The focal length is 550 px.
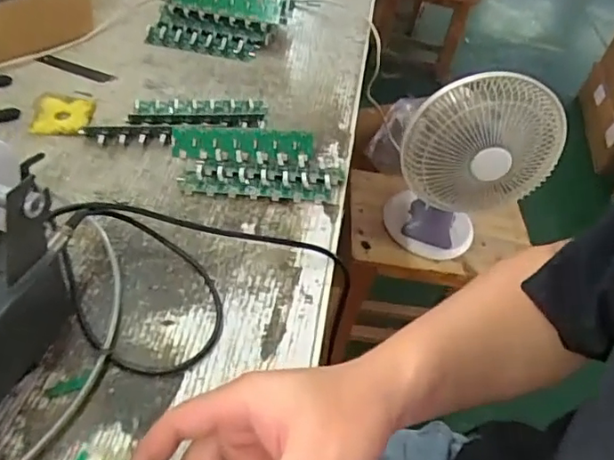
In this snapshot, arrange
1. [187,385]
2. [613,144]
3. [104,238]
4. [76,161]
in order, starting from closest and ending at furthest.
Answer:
[187,385]
[104,238]
[76,161]
[613,144]

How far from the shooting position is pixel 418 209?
924 mm

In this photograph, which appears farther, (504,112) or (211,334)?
(504,112)

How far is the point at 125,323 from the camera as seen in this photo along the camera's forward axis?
1.276ft

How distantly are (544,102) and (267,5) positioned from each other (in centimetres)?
36.9

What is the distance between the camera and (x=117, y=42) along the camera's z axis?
2.035 feet

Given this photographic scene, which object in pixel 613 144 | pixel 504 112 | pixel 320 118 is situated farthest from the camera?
pixel 613 144

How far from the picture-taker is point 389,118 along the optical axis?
126.4 cm

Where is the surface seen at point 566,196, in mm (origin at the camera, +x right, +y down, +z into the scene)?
(785, -108, 1729)

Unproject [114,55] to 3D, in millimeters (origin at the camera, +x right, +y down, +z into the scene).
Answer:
(-225, -203, 607)

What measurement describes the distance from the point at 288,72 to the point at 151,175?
0.756ft

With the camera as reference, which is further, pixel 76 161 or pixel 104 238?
pixel 76 161

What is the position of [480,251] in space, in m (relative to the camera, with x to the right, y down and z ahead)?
(0.278, 0.032, 0.912)

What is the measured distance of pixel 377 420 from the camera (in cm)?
29.3

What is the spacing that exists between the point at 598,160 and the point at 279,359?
155.2 cm

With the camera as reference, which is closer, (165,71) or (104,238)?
(104,238)

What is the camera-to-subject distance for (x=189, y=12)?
634 mm

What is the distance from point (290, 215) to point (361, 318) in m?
0.680

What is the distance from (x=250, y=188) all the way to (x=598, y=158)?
4.829 feet

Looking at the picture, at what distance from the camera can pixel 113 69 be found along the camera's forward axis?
1.944ft

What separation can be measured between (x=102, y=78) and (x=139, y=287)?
0.288m

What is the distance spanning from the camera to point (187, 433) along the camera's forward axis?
0.293 m

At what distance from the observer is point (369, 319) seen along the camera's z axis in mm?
1124
